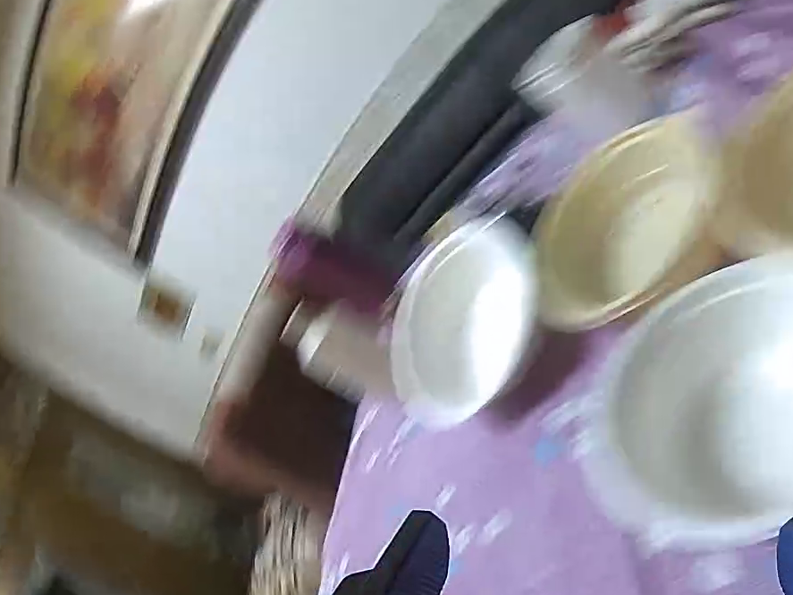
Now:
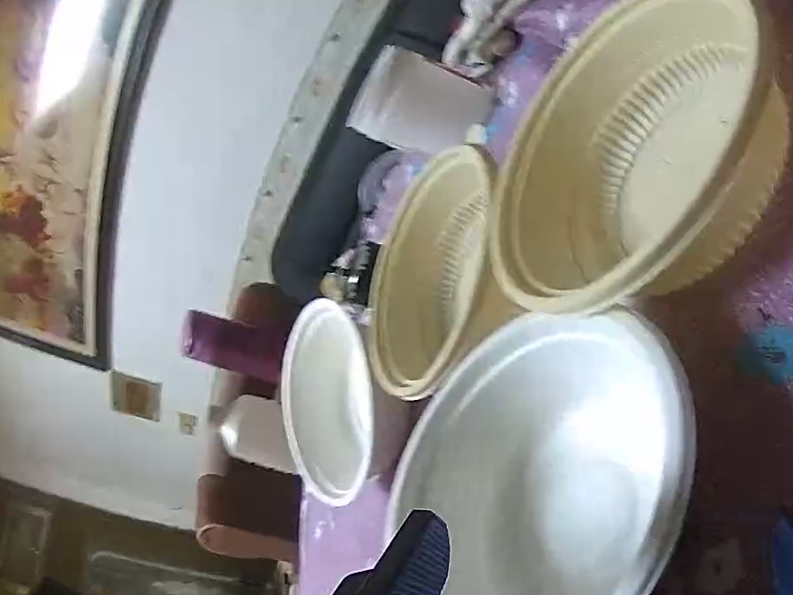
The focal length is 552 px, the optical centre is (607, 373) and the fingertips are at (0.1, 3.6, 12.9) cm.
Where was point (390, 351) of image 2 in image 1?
[558, 280]
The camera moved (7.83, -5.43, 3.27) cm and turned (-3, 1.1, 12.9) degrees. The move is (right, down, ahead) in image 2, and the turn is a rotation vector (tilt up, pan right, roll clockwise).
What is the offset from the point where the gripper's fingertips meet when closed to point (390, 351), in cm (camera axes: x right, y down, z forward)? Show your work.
Match in image 1: (558, 280)
Lens distortion: too large to triangulate
Depth by eye ≈ 32.4 cm
Right of the camera ≈ -13.5 cm
Down from the camera ≈ -1.4 cm
From the fingertips = (right, down, depth) - fingertips = (-13.5, -1.4, 32.4) - (0.1, 3.6, 12.9) = (-13.6, -5.0, 19.5) cm
Between the fingers? no
